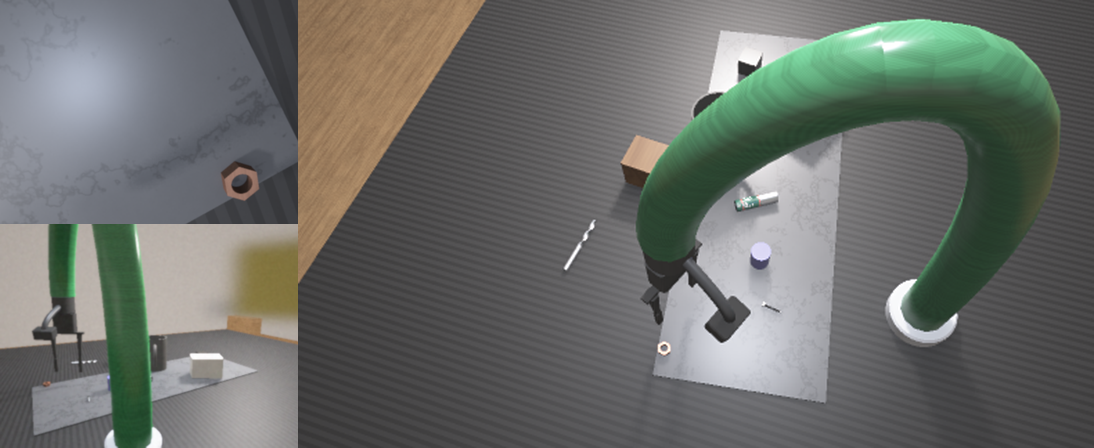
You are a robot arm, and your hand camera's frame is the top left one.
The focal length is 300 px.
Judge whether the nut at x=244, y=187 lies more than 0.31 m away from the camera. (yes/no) No.
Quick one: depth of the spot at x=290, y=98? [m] 0.150 m.
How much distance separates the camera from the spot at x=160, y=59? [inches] 5.6 in.
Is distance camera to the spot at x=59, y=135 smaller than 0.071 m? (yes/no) No.
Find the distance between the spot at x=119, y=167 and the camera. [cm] 15.3 cm.
